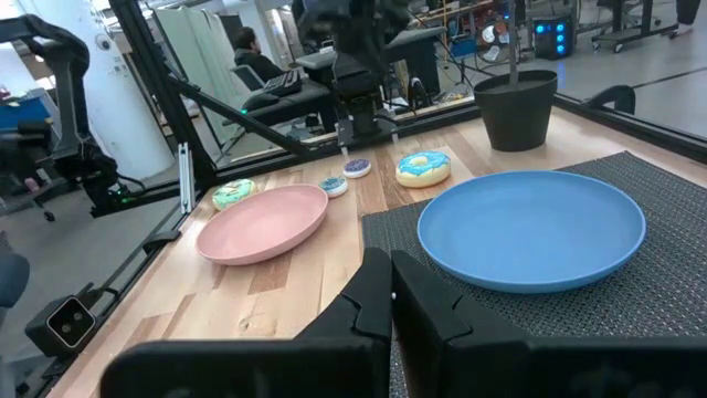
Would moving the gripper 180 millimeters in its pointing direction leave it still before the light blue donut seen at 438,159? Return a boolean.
true
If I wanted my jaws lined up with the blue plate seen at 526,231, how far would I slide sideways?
right by 160 millimeters
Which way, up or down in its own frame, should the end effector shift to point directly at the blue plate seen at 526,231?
down
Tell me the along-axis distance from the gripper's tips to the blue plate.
roughly 233 millimeters
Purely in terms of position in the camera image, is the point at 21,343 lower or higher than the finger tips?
lower
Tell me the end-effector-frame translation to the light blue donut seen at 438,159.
right by 108 millimeters, then down by 69 millimeters, then forward by 422 millimeters
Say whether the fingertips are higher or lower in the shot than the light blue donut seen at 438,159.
lower
